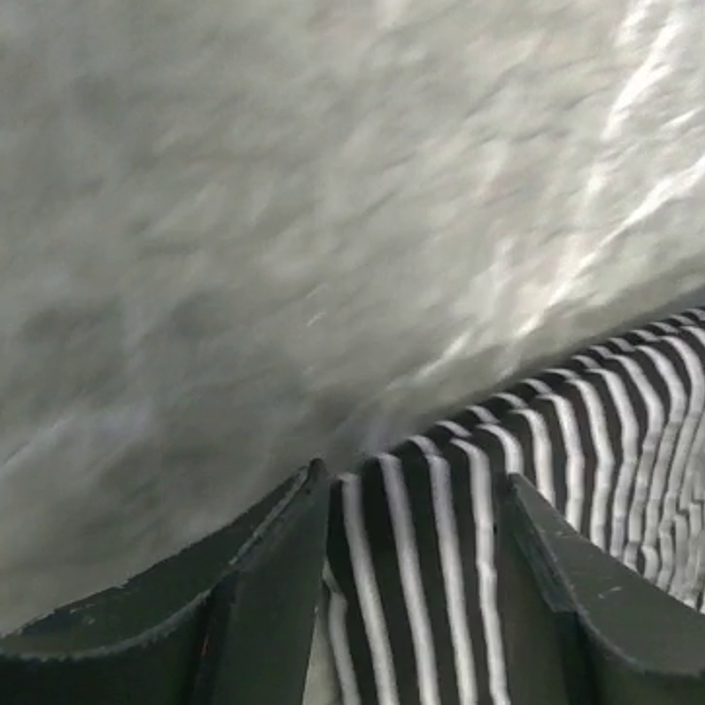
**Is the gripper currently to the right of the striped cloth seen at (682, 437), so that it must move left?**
no

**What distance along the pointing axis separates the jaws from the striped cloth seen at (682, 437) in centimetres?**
6.3

